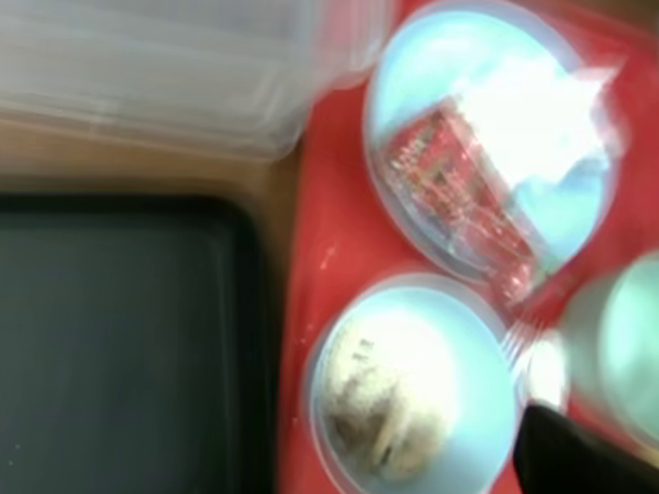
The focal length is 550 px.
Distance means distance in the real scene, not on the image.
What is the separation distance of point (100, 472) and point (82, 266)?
103mm

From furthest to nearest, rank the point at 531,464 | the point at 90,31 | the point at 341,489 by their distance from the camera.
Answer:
1. the point at 341,489
2. the point at 90,31
3. the point at 531,464

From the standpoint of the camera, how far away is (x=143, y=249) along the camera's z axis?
28.1 cm

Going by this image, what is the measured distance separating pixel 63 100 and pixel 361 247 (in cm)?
18.8

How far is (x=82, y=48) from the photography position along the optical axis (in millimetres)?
272

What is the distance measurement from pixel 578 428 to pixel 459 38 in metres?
0.34

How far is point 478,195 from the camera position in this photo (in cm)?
34.9

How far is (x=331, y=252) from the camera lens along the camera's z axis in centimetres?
32.7

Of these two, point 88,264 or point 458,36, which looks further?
point 458,36

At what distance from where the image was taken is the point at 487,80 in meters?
0.39

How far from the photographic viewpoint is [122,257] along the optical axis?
0.28 m

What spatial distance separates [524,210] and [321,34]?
0.18m

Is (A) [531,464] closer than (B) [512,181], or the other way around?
(A) [531,464]

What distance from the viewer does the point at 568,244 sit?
38.0 cm

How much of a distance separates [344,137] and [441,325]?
0.13 meters

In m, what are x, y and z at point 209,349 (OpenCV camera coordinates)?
(-0.065, 0.055, 0.290)

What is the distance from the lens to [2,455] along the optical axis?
24.2 cm

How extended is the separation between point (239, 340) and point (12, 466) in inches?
4.93

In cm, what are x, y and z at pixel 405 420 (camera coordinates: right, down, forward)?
(4.2, 9.9, 32.3)

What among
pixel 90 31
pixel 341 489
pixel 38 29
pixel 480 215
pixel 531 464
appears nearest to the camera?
pixel 531 464

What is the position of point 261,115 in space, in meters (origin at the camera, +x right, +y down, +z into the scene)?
(-0.040, -0.077, 0.317)

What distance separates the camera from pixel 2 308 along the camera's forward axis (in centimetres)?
24.9

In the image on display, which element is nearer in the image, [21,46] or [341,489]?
[21,46]
